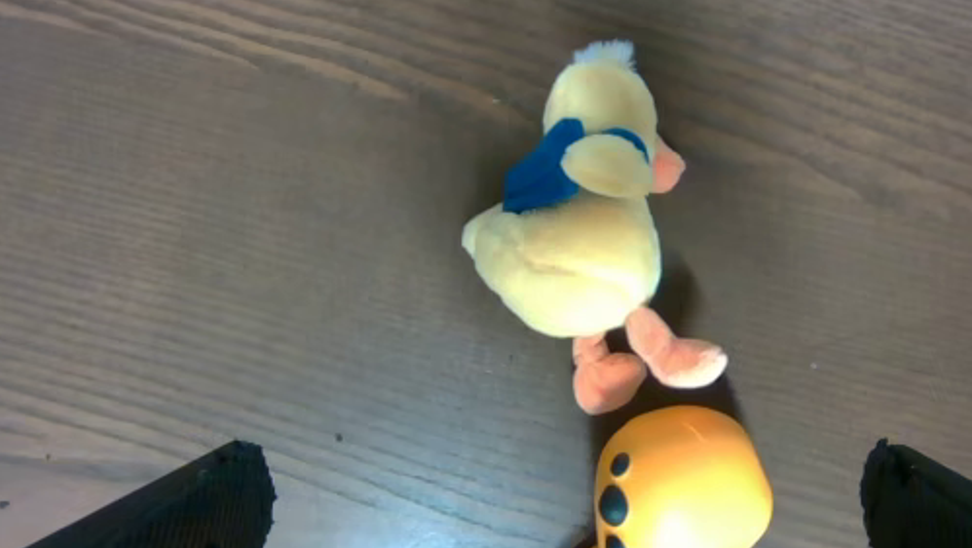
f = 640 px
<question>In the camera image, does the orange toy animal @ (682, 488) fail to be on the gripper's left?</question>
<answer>yes</answer>
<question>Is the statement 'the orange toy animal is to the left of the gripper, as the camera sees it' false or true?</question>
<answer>false</answer>
